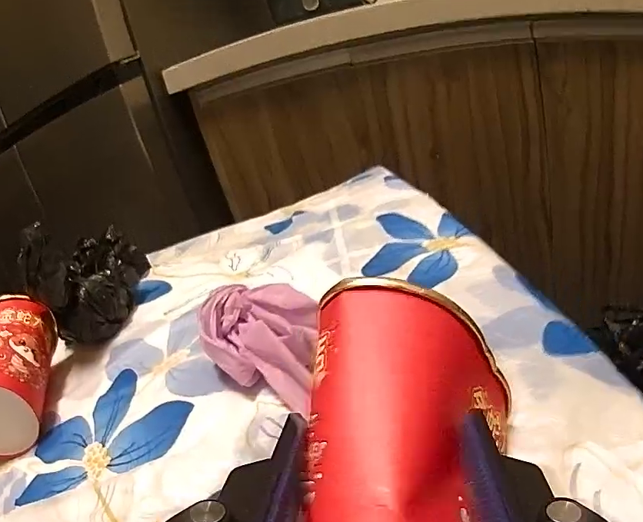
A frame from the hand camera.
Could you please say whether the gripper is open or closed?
The gripper's jaws are apart, with a red cup between them.

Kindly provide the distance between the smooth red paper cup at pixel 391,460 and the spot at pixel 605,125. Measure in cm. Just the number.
75

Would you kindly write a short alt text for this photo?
A robot gripper's view of a table with a floral cover, paper cups and crumpled items, in front of wooden cabinets.

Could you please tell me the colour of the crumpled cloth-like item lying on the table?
It is a soft pinkish purple.

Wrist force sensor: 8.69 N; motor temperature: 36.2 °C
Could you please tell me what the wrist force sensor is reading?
8.69 N

